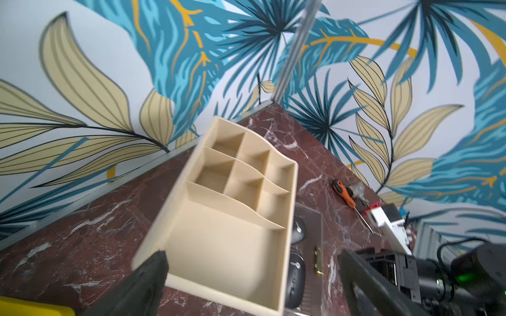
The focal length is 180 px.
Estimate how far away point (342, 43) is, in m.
0.577
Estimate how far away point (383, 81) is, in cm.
54.6
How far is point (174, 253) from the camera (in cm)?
20.9
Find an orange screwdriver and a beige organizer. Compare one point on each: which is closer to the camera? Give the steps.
Orange screwdriver: pixel (340, 189), depth ≈ 60.9 cm
Beige organizer: pixel (224, 220), depth ≈ 24.4 cm
Compare the depths: 24.4 < 60.9
Closer: beige organizer
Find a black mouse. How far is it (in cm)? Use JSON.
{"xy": [299, 225], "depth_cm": 39.8}
